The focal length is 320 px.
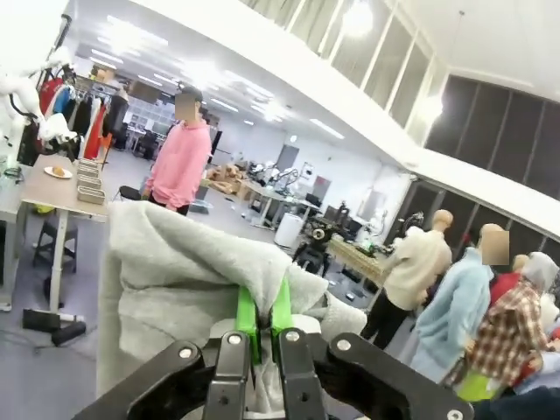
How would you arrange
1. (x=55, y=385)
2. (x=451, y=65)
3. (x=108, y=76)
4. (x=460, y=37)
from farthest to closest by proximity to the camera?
(x=108, y=76), (x=451, y=65), (x=460, y=37), (x=55, y=385)

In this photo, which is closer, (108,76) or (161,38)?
(161,38)

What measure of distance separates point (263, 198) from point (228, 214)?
939 mm

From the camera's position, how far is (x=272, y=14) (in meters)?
3.015

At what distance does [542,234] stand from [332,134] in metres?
4.075

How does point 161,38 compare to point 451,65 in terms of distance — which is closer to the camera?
point 161,38

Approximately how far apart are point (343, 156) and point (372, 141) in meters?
1.397

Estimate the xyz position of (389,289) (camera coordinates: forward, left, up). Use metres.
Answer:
(2.511, -0.923, -0.593)

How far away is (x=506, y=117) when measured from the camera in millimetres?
4033

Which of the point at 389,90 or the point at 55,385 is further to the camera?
the point at 389,90

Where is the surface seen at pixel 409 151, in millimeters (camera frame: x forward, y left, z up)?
(5330, -2335, 1193)

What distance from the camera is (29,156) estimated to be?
7.826 ft

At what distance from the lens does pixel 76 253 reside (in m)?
2.401

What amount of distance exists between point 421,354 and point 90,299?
2369mm

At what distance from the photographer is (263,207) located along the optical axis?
641.8cm

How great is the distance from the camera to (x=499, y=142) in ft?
13.644

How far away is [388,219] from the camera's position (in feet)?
18.548

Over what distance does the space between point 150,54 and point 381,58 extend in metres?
3.326

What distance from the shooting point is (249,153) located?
250.31 inches

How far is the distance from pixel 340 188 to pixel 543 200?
12.446 ft

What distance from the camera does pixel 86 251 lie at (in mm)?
2735

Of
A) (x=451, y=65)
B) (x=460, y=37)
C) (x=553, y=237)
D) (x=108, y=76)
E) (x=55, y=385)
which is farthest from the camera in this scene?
(x=108, y=76)

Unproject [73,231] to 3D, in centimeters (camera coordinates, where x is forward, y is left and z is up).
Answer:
(218.1, 164.2, -10.6)
